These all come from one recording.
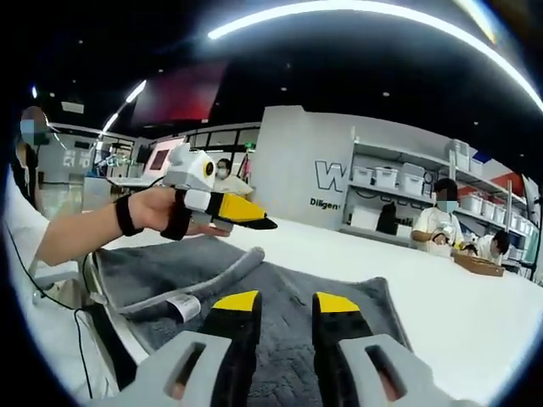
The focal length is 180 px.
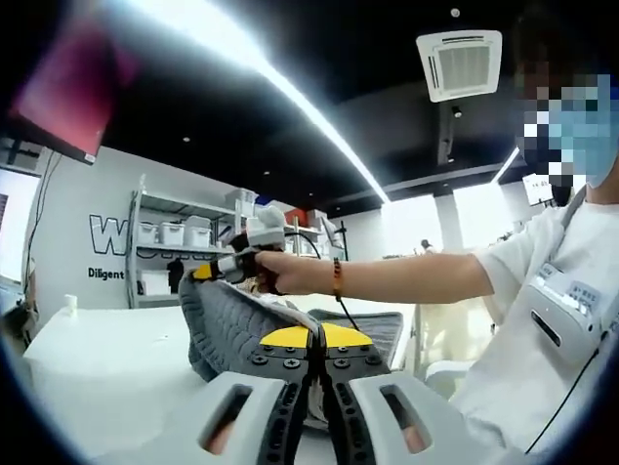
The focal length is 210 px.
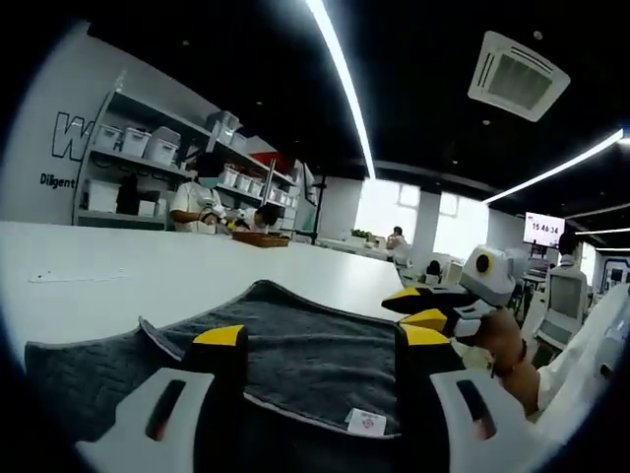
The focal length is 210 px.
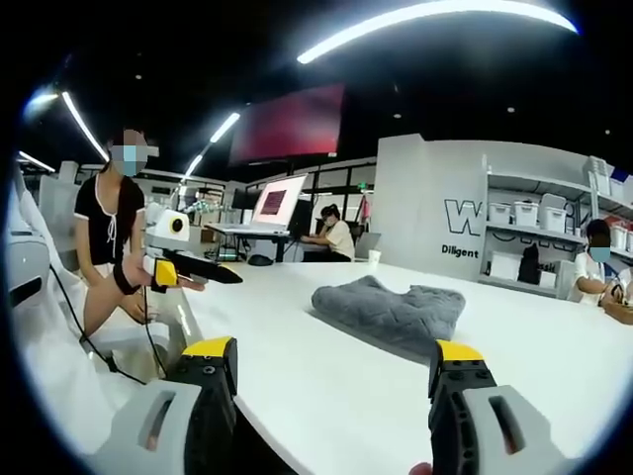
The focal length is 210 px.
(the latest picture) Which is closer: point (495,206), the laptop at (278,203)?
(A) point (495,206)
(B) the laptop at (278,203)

B

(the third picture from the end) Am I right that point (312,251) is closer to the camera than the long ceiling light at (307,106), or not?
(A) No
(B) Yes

A

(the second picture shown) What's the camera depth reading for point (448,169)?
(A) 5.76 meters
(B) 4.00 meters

B

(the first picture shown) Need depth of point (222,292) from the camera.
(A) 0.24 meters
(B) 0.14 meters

A

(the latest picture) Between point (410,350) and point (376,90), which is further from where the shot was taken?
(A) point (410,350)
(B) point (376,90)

B

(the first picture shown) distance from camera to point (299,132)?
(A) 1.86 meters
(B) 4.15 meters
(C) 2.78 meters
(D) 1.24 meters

C

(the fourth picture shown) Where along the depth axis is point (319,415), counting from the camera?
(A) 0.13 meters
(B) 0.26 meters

A

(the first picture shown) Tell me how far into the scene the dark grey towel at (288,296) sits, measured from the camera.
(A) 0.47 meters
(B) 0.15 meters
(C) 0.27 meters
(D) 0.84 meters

C

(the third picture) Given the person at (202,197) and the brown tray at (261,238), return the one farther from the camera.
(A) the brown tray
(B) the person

B

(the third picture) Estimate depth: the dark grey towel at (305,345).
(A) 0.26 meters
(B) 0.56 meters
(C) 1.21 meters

A

